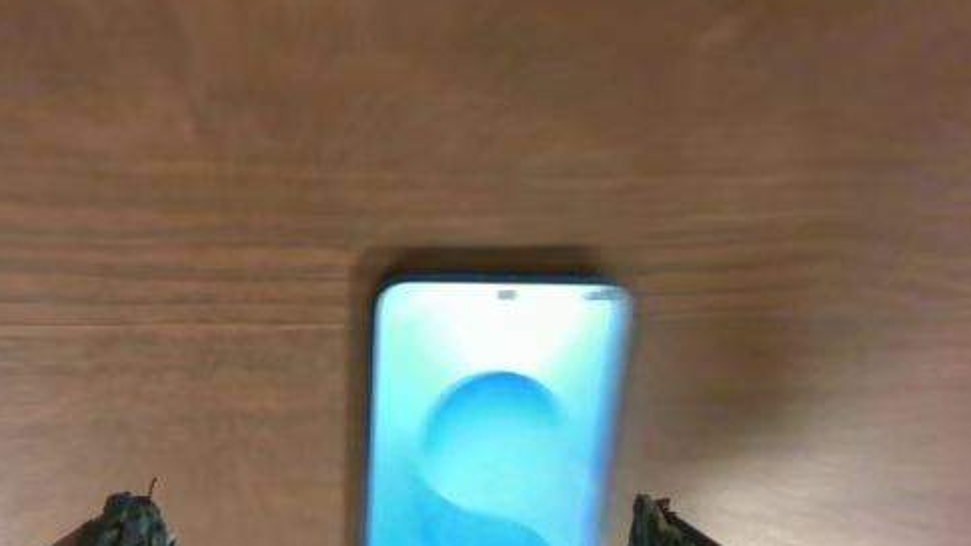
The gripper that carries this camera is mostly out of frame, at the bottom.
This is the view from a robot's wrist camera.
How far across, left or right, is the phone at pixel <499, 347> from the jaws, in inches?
Right by 0.9 inches.
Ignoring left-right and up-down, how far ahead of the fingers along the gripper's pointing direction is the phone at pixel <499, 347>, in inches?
3.0 inches.
